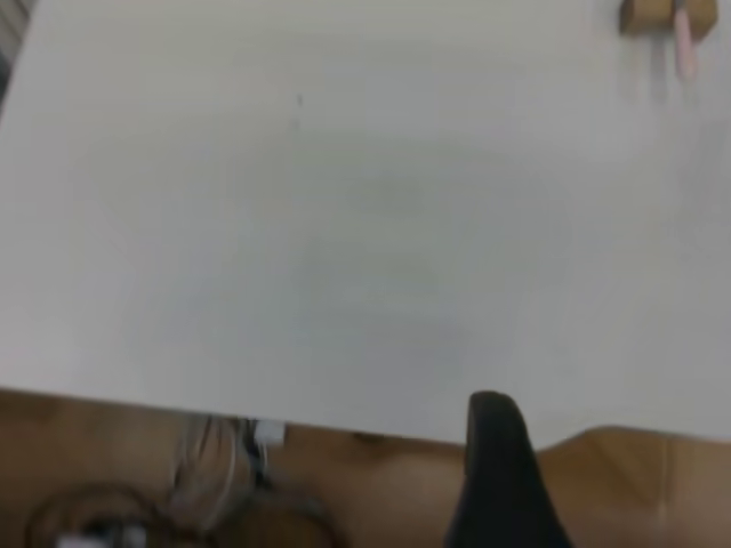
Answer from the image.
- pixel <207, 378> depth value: 0.48 m.
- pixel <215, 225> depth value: 0.50 m.
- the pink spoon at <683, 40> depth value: 0.51 m.
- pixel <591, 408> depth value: 0.47 m.
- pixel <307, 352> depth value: 0.48 m.
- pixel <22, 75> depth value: 0.53 m.
